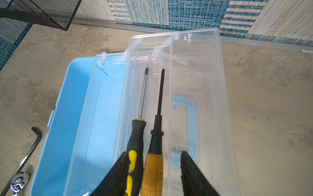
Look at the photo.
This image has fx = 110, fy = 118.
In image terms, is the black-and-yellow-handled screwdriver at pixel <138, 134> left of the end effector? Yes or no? yes
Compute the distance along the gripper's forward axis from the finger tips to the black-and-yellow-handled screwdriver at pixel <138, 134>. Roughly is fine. Approximately 0.04 m.
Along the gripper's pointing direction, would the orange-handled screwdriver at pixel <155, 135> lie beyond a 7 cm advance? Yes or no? no
